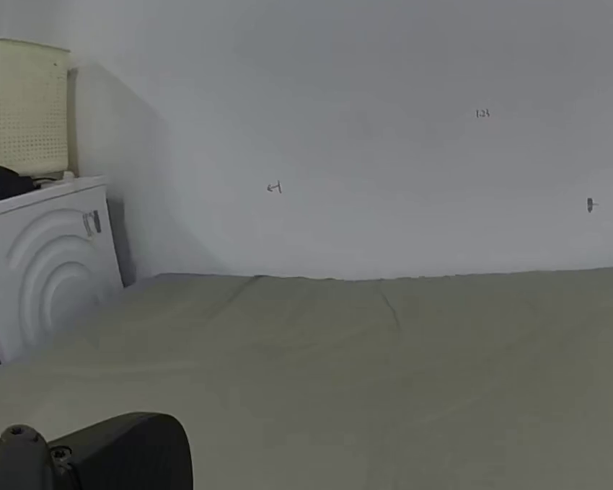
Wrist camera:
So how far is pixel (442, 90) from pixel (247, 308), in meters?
0.805 meters
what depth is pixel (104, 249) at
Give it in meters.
Around 1.340 meters.
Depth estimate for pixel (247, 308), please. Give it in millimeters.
1038 millimeters.
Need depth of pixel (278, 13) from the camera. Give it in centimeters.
Maybe 115.6 centimeters.
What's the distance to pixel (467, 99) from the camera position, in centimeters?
Depth: 105.8 centimeters.
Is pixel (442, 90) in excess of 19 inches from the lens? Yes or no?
Yes.
